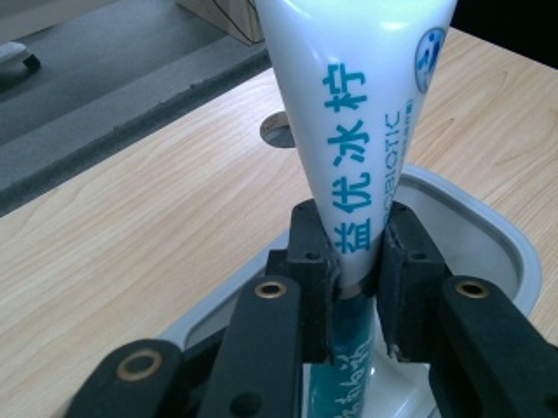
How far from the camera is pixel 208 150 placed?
332 mm

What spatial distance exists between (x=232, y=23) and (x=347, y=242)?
165.4 cm

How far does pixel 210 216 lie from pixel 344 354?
0.21 metres

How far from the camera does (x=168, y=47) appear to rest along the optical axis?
62.18 inches

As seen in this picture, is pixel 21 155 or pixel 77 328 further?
pixel 21 155

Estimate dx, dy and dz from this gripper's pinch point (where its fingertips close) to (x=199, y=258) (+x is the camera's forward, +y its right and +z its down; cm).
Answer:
(15.5, -7.4, 2.7)

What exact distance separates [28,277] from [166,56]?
145.0 centimetres

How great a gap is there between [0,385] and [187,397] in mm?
233

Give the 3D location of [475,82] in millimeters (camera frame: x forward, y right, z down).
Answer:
(356, 193, -125)

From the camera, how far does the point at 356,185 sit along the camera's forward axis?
0.08 metres

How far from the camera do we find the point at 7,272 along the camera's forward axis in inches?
10.91

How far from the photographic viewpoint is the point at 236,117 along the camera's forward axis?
0.35 m

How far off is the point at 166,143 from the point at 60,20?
3.391ft

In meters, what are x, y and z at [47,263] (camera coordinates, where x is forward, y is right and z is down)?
(0.278, -0.161, 0.039)

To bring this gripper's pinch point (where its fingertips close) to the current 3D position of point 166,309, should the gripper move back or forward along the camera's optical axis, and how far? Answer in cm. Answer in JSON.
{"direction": "forward", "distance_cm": 13.6}

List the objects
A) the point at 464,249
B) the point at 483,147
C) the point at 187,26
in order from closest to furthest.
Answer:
the point at 464,249 → the point at 483,147 → the point at 187,26

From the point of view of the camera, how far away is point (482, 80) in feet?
1.17

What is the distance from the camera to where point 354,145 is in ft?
0.24

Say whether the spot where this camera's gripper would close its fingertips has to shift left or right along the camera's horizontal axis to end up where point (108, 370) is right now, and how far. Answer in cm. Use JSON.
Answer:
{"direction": "left", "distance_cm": 4.5}

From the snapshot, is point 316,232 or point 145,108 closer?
point 316,232

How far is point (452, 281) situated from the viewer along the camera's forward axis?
7.1 centimetres

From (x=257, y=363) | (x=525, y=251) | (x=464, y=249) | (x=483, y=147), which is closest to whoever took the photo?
(x=257, y=363)

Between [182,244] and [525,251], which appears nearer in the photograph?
[525,251]

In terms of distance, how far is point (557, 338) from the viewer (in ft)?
0.68

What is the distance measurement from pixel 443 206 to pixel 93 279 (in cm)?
23.1

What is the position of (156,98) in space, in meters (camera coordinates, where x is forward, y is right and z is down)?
(1.383, -0.433, -0.394)

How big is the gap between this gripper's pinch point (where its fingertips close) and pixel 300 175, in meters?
0.20
